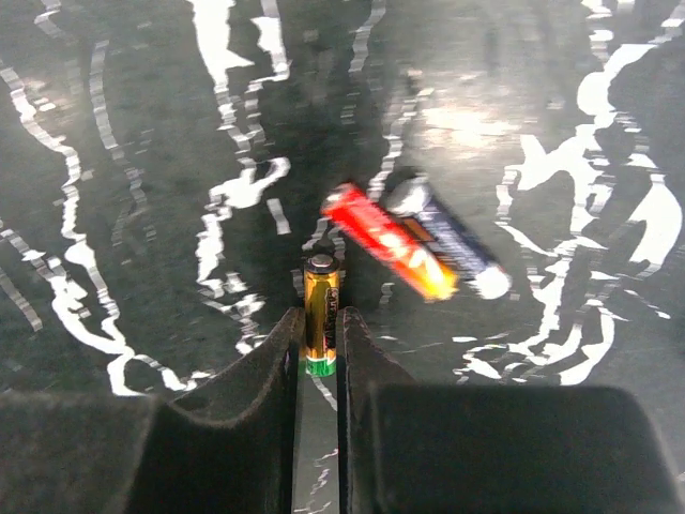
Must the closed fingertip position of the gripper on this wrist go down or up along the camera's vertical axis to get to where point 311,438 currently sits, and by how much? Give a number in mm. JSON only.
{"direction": "down", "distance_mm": 55}

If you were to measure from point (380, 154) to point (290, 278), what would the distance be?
0.158 ft

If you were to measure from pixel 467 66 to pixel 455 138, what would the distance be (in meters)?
0.02

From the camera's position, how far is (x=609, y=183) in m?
0.12

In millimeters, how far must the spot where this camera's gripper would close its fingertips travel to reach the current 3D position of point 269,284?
20

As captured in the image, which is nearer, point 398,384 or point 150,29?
point 398,384

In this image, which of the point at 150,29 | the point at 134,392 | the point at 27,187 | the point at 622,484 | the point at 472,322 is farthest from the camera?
the point at 134,392

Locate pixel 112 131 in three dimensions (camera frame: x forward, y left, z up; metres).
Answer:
(0.120, 0.059, 0.032)

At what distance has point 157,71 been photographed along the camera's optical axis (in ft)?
0.36

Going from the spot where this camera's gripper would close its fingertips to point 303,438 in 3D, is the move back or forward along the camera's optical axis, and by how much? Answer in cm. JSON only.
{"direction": "forward", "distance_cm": 3.8}

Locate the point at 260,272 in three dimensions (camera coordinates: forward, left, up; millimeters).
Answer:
(143, 25, -5)

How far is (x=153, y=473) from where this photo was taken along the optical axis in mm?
36

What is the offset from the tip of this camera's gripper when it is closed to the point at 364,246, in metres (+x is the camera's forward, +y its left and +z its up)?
(-0.013, -0.013, 0.022)

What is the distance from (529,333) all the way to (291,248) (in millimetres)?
84

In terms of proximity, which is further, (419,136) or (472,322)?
(472,322)

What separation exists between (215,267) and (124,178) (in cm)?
3.6

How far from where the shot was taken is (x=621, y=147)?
11.8 centimetres

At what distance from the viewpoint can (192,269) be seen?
0.469ft

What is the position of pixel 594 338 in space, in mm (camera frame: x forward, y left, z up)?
(154, -85, -28)

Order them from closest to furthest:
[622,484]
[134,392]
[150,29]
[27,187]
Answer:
1. [622,484]
2. [150,29]
3. [27,187]
4. [134,392]

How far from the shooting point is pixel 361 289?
14.5cm

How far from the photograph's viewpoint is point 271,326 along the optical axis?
0.15 m

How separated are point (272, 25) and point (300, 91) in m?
0.02

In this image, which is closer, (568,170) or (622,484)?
(622,484)

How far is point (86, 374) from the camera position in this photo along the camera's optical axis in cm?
17.1

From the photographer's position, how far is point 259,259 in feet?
0.46
